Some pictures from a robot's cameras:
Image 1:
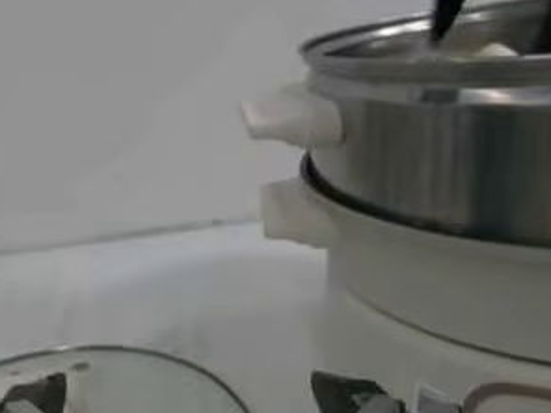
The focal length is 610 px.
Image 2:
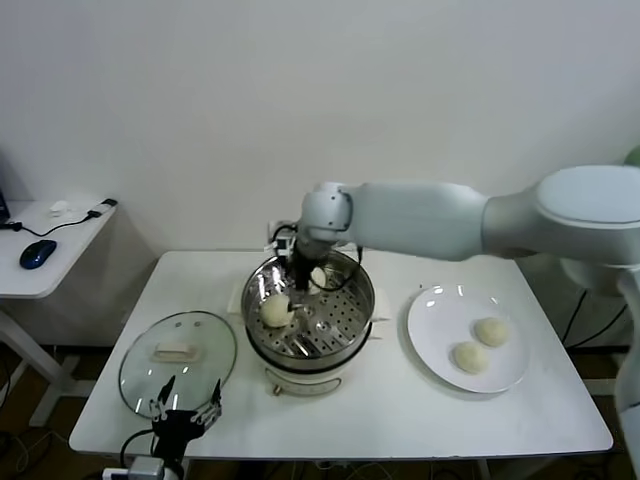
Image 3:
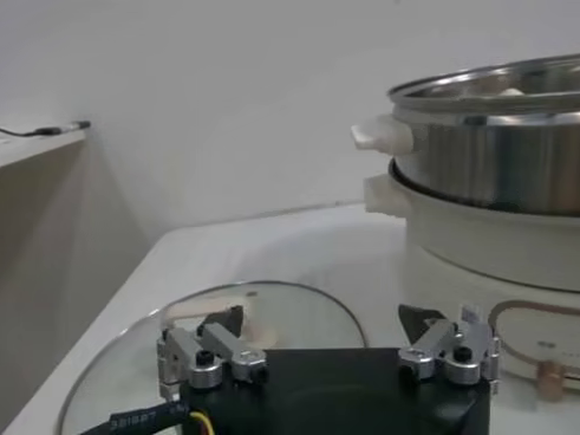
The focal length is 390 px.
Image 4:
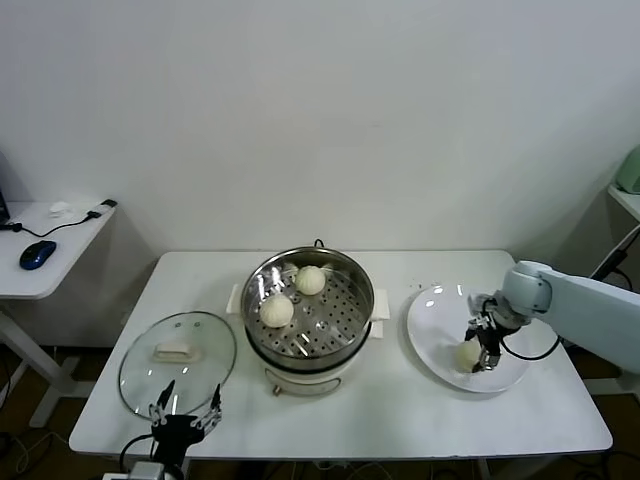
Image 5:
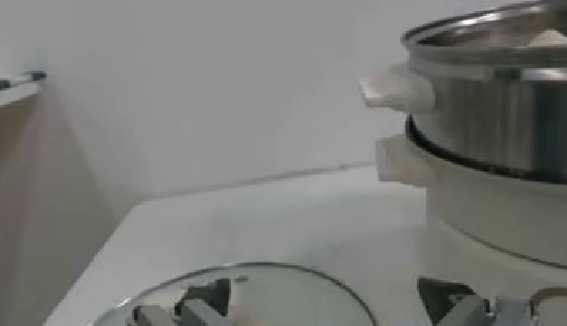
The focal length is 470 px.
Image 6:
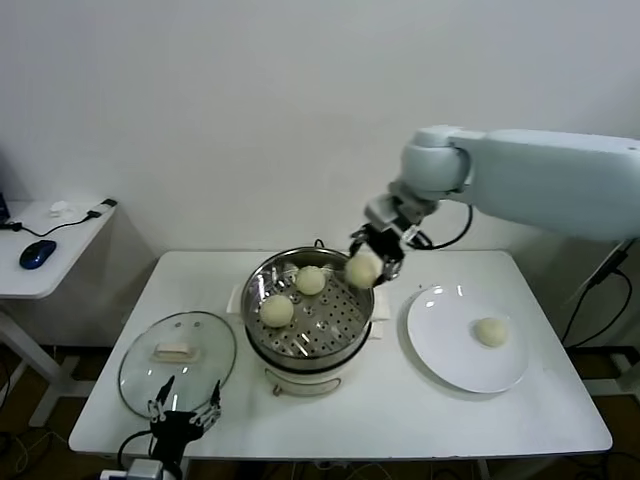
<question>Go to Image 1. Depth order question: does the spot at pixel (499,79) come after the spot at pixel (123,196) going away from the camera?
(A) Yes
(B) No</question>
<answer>(B)</answer>
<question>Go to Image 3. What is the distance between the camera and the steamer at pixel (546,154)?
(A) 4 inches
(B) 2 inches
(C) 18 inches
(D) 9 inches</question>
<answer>(D)</answer>
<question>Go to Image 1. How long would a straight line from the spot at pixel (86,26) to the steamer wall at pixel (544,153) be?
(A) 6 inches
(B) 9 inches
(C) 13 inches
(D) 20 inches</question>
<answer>(D)</answer>
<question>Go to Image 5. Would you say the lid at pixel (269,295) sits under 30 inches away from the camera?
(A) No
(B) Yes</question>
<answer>(B)</answer>
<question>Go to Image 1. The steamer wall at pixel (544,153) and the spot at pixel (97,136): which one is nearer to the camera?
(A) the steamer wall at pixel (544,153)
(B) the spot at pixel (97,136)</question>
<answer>(A)</answer>
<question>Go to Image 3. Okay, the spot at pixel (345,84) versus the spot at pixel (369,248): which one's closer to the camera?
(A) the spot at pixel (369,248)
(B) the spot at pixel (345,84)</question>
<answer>(A)</answer>
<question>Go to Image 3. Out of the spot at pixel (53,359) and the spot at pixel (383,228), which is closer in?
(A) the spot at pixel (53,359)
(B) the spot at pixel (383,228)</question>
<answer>(B)</answer>
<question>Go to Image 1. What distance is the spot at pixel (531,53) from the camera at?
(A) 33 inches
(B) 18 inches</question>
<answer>(B)</answer>
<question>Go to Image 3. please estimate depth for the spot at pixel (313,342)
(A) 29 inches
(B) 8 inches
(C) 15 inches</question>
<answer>(C)</answer>
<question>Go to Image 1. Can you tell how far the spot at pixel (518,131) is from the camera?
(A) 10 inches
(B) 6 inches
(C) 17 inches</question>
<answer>(A)</answer>
